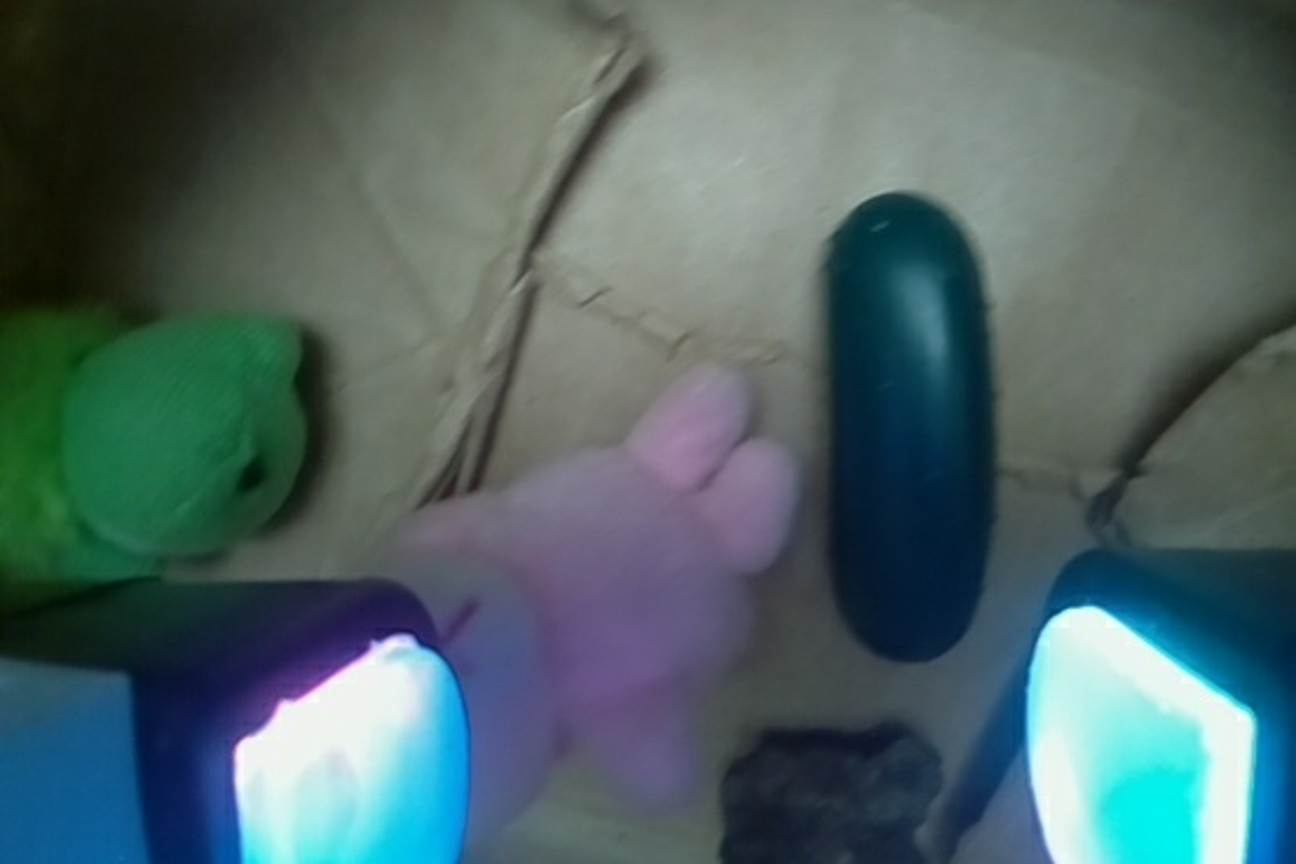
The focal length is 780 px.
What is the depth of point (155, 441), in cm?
10.4
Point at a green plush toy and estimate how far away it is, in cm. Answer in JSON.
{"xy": [144, 443], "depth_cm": 10.3}
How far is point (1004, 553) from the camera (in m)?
0.137
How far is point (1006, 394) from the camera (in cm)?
13.3
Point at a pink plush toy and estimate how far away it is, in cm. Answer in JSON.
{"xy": [612, 605], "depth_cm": 10.2}
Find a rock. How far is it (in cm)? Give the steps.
Location: (828, 811)
Edges: (722, 814), (926, 814)
Size in pixels = 926 - 722 = 204 px
Actual size: about 3.5 cm
Distance from the camera = focal length * actual size / size in pixels = 780 * 3.5 / 204 = 13.4 cm
